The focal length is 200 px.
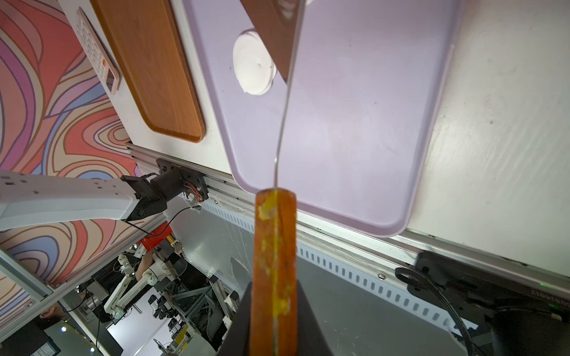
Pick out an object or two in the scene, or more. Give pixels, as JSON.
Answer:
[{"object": "scraper", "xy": [275, 262]}]

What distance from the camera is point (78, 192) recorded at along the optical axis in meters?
0.31

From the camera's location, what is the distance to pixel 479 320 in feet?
0.62

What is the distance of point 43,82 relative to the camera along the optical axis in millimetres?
501

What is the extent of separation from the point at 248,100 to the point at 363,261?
0.27 metres

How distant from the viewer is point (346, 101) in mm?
203

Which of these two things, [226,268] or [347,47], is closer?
[347,47]

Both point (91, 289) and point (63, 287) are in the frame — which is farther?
point (91, 289)

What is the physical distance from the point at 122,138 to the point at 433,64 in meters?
0.81

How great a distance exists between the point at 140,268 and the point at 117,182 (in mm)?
931

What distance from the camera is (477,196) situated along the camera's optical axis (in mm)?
177

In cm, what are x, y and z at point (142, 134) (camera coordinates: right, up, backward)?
(-37.0, 11.3, -55.3)

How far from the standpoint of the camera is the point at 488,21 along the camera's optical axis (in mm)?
129

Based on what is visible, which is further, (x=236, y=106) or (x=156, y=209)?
(x=156, y=209)

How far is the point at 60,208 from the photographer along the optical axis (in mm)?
292

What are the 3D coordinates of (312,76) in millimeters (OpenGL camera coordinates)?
(38, 100, -211)

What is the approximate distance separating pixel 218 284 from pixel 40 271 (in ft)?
1.67

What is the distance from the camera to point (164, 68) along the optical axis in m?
0.35
